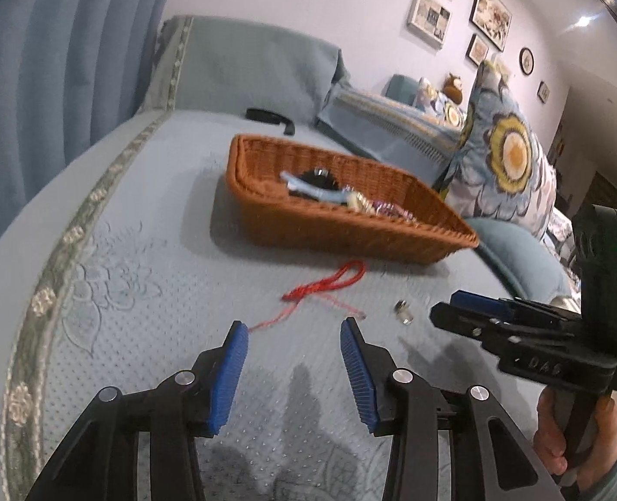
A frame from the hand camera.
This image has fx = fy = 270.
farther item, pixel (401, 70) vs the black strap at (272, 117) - pixel (401, 70)
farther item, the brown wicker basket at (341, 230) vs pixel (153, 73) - pixel (153, 73)
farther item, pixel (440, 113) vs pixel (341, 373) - pixel (440, 113)
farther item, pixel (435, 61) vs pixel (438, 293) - pixel (435, 61)
